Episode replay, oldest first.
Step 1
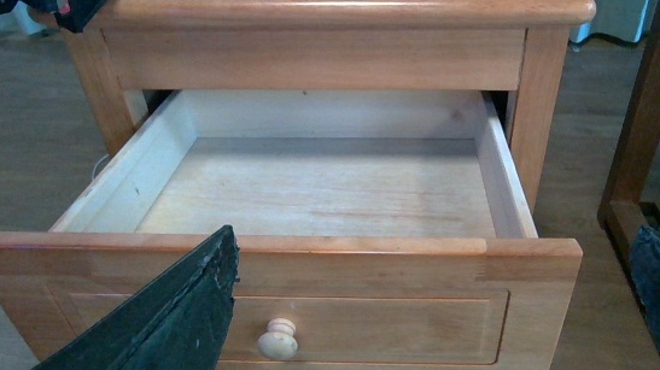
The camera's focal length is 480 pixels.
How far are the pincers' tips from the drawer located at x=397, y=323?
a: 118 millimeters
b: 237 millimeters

b: 237 millimeters

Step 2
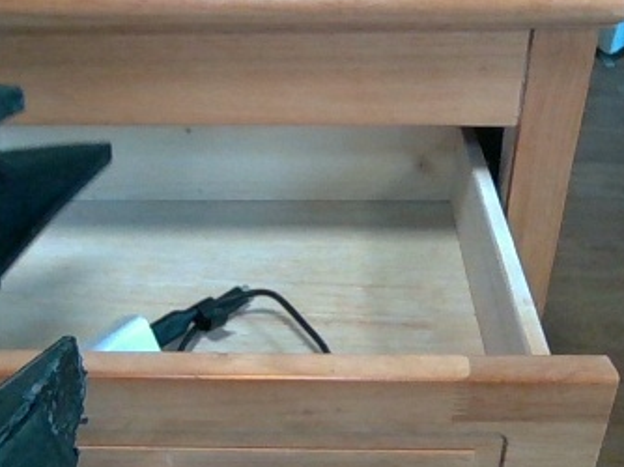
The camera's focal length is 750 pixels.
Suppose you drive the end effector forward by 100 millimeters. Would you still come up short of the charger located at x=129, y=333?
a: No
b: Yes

b: Yes

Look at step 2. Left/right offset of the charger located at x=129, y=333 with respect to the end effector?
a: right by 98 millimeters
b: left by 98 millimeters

b: left by 98 millimeters

